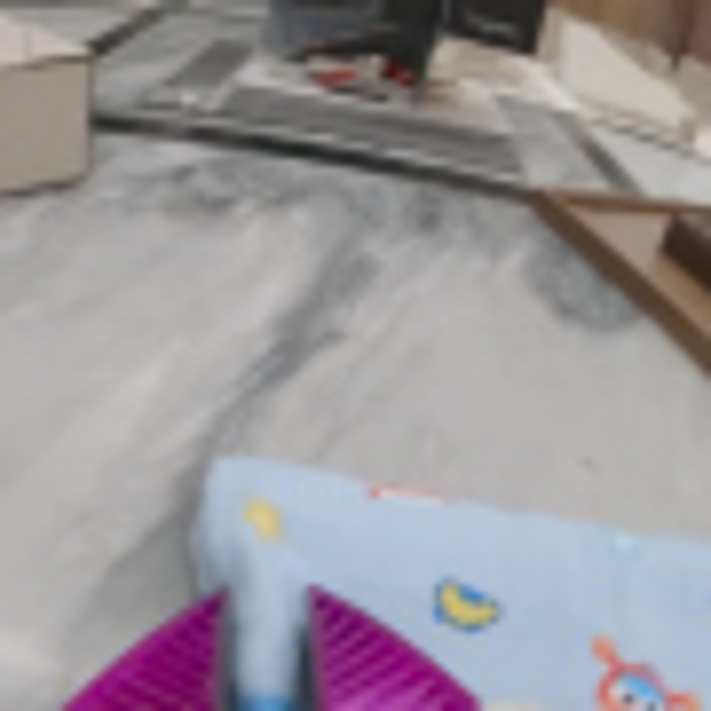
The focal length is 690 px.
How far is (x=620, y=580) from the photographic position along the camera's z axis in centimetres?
22.6

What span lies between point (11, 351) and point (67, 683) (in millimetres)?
161

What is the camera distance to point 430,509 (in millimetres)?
236

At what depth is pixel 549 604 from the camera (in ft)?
0.691

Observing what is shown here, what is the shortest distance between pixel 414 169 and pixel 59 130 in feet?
0.921

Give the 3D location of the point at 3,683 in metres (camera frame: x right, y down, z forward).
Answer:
(-0.096, 0.095, 0.162)

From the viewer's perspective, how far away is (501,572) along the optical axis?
0.218 m

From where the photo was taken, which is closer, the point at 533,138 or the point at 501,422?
the point at 501,422

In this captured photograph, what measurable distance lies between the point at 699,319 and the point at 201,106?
17.64 inches

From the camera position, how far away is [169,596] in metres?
0.202

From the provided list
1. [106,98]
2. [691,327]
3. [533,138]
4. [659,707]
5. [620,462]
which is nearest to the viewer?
[659,707]

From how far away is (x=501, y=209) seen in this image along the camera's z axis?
0.517 metres

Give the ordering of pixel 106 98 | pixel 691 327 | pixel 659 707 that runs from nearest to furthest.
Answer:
pixel 659 707, pixel 691 327, pixel 106 98

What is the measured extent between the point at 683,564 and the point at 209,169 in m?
0.394

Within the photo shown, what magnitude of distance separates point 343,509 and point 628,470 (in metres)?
0.149

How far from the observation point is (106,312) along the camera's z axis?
0.315m

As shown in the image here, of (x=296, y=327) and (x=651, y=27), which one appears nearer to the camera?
(x=296, y=327)

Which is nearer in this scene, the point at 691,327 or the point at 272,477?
the point at 272,477

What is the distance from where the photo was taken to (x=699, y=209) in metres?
0.598

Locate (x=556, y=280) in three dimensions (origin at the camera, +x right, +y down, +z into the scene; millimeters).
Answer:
(133, -48, 439)

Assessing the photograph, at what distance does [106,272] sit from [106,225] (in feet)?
0.185

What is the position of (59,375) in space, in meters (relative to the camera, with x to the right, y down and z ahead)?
(-0.123, 0.009, 0.272)

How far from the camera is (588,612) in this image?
0.695 feet
